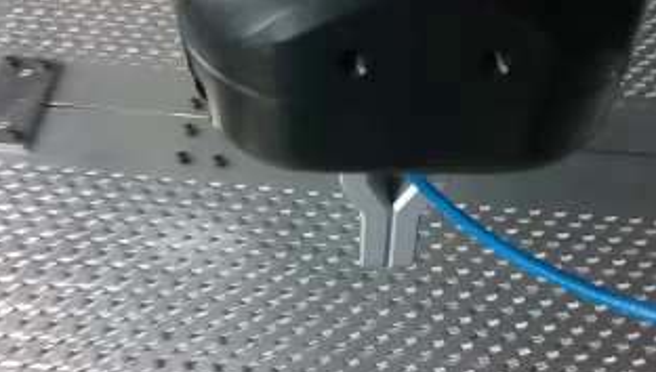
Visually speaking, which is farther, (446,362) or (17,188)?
(17,188)

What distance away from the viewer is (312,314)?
0.459 m

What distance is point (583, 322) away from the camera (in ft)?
1.504

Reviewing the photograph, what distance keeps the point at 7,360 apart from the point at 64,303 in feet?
0.169

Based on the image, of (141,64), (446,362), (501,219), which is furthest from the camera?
(141,64)

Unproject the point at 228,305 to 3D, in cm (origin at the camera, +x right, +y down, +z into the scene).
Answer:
(-7.3, 8.7, 46.3)

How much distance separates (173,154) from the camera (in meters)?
0.540

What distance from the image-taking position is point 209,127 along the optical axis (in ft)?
1.829

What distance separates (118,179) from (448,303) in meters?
0.281

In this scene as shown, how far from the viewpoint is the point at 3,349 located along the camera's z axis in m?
0.442

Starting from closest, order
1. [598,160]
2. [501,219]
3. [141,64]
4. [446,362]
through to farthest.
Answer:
[446,362] → [501,219] → [598,160] → [141,64]

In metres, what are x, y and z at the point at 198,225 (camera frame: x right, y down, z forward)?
(-0.101, 0.031, 0.501)

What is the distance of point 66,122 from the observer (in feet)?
1.828

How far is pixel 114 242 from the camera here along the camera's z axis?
0.491m

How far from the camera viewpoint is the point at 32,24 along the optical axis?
0.624 m

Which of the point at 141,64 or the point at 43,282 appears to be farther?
the point at 141,64

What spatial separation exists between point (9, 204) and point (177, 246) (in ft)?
0.461

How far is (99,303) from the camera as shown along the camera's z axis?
0.462 m

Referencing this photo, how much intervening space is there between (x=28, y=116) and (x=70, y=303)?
18.4 cm

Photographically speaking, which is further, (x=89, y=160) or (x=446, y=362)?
(x=89, y=160)

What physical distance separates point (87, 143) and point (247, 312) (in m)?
0.209

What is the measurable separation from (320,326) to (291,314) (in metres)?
0.024

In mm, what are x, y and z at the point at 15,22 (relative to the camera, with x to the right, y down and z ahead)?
(-297, -156, 626)
